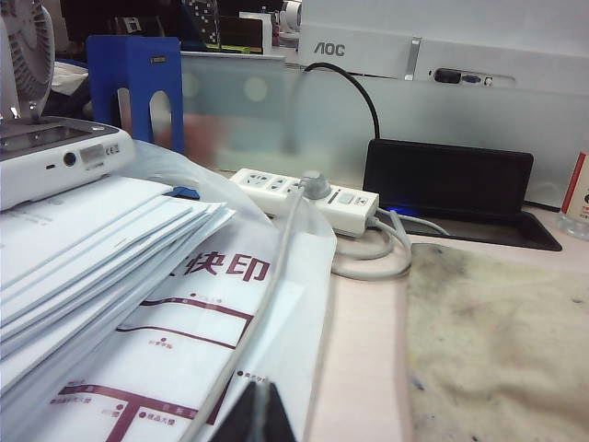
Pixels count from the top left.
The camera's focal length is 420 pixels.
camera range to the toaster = Toaster not visible
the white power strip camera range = 19 inches
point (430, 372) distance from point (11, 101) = 21 inches
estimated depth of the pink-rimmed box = Can't see any pink-rimmed box
